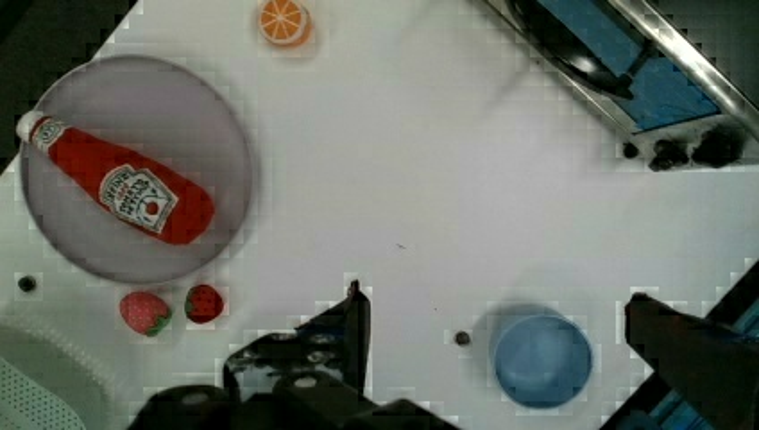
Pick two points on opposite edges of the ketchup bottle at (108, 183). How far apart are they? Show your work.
Actual span ≈ 5.7 cm
Edge pixels: (98, 202), (126, 150)
Span in the image = √((126 - 98)² + (202 - 150)²) = 59 px
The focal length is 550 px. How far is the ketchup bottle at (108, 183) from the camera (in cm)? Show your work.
Depth = focal length · actual span / span in the image = 550 · 5.7 / 59 = 53.1 cm
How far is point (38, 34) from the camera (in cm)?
115.7
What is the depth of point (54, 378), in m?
0.561
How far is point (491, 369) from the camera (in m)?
0.590
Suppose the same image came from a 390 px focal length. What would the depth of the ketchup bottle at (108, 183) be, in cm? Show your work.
Depth = focal length · actual span / span in the image = 390 · 5.7 / 59 = 37.7 cm
